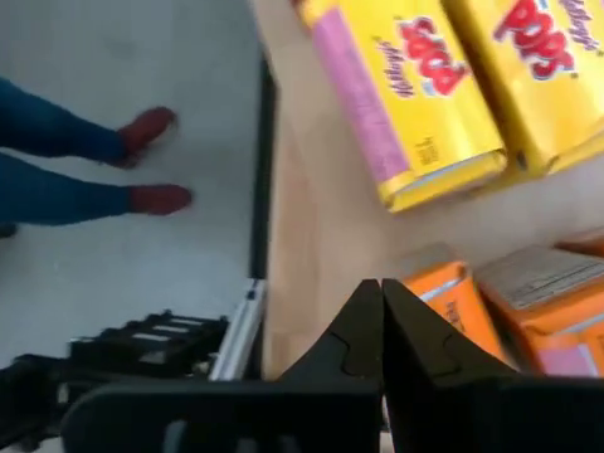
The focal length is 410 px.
* **pixel (83, 318) depth value:** 5 ft.
* **pixel (188, 281) depth value:** 5 ft.
* **depth of pixel (116, 258):** 5 ft.
* **d_depth(pixel (74, 126), pixel (447, 98)):** 3 ft.
* **range pixel (74, 126) to pixel (300, 340):** 3 ft.
* **pixel (116, 142) camera depth:** 4 ft.
